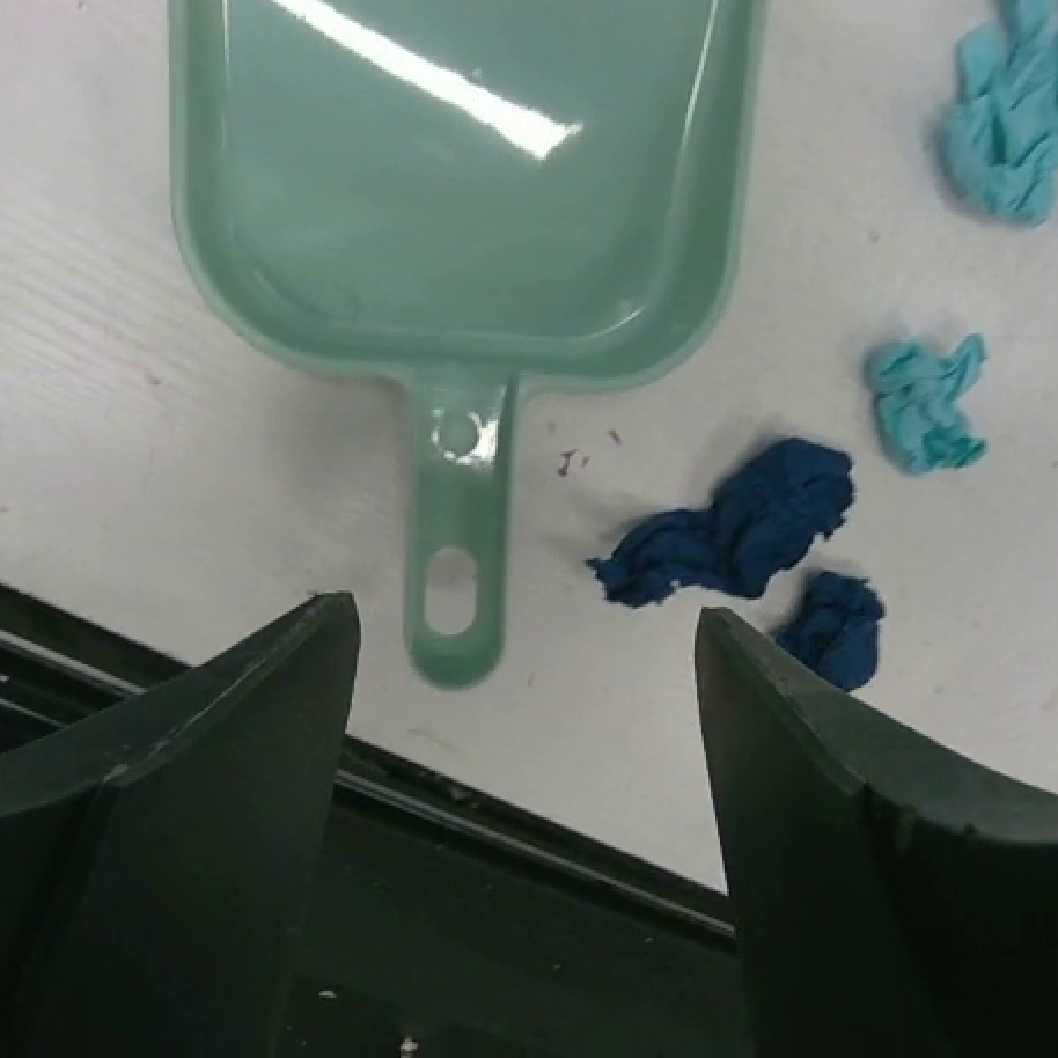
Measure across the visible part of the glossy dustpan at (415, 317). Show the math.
Actual size: about 12.6 cm
Edges: (228, 317), (714, 317)
Apparent size = 714 - 228 = 486 px
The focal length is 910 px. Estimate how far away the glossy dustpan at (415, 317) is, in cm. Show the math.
Depth = focal length * actual size / apparent size = 910 * 12.6 / 486 = 23.6 cm
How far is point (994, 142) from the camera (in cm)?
26.1
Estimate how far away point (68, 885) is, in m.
0.066
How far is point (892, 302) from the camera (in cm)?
27.8
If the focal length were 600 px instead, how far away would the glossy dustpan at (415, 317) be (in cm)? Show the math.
Depth = focal length * actual size / apparent size = 600 * 12.6 / 486 = 15.6 cm
